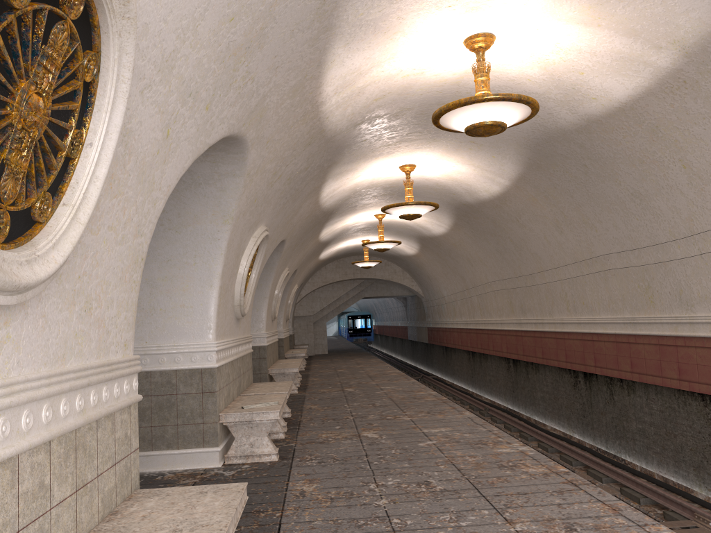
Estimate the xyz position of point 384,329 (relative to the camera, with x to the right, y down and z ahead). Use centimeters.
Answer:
(200, 437, 4282)

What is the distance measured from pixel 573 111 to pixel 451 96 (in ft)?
4.67

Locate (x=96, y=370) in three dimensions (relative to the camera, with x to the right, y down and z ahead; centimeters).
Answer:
(-119, 48, 283)

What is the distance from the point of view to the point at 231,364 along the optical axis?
7234mm

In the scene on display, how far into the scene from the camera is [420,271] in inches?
891

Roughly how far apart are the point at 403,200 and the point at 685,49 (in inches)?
339

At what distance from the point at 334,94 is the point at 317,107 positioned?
0.68ft

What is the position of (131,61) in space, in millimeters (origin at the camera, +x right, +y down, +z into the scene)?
(-857, -785, 2356)

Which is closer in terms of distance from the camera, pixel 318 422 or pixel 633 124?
pixel 633 124

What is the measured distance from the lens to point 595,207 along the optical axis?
8832mm

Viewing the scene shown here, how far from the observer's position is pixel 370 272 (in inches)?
985

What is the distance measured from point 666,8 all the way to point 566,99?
2.03 meters

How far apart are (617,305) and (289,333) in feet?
53.3

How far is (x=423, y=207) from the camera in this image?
34.1ft

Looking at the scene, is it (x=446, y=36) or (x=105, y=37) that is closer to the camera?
(x=105, y=37)

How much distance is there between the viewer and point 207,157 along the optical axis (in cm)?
527

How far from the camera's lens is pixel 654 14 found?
509cm

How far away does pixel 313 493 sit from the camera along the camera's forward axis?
496 cm

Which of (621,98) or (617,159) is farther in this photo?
(617,159)

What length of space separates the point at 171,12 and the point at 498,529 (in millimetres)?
3490

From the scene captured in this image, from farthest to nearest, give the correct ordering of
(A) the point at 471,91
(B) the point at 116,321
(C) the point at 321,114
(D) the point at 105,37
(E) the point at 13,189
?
(A) the point at 471,91, (C) the point at 321,114, (B) the point at 116,321, (D) the point at 105,37, (E) the point at 13,189

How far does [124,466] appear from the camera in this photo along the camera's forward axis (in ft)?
10.5

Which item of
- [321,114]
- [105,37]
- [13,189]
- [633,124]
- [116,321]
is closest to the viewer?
[13,189]
